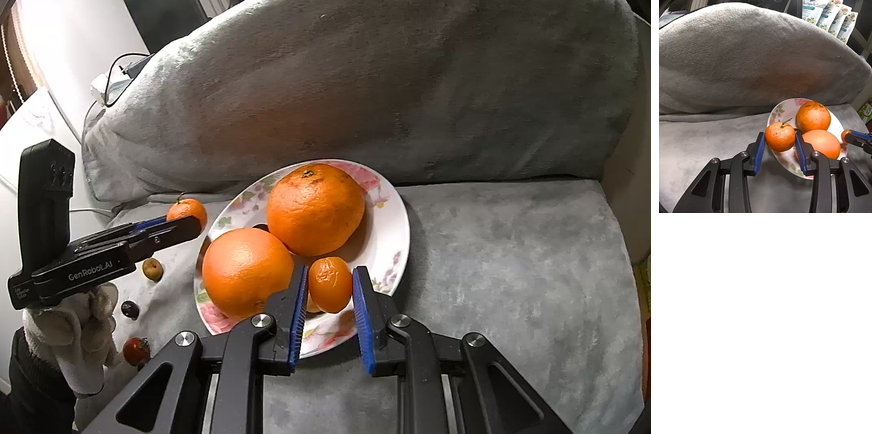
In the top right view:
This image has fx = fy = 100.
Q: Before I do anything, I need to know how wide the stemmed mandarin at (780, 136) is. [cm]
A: 3.5 cm.
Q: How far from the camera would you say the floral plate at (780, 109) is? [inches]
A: 7.8 in.
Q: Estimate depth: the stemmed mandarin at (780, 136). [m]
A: 0.102 m.
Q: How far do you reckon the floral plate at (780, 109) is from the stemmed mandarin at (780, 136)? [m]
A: 0.101 m.
